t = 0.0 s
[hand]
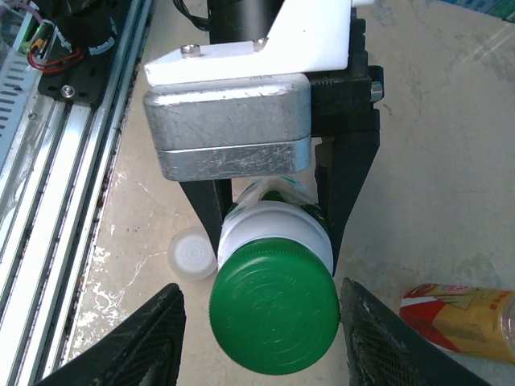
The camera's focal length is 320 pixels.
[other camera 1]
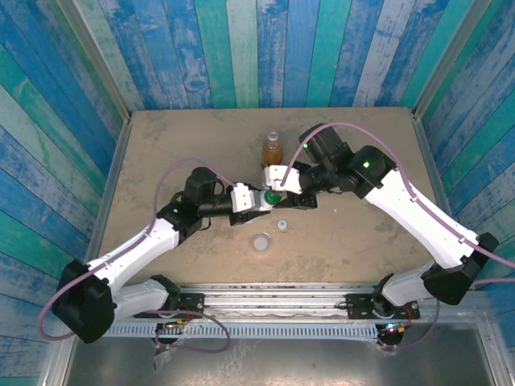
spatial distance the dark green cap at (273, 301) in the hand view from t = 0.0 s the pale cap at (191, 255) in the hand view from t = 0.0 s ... 10.4 inches
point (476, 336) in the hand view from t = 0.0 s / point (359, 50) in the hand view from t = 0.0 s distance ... 13.0 inches
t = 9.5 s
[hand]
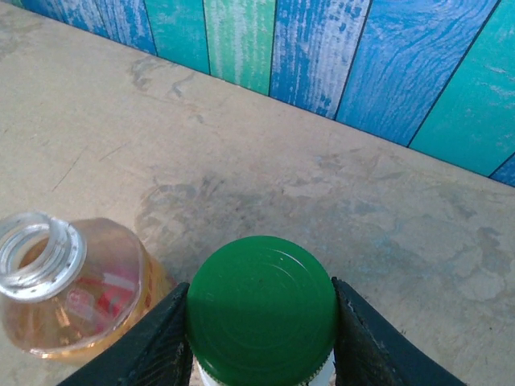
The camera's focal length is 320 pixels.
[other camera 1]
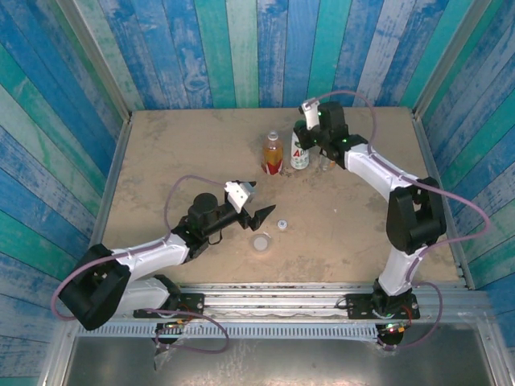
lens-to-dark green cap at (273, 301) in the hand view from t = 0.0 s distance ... 3.6 inches
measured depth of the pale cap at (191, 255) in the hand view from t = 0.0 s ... 13.4 inches
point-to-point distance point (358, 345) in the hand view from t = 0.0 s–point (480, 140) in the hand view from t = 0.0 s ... 22.1 inches
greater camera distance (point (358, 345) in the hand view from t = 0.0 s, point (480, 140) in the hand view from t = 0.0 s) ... Point (480, 140) in the hand view from t = 0.0 s
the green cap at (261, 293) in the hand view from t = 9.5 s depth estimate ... 3.2 inches
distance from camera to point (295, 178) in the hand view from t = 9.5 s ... 13.5 inches
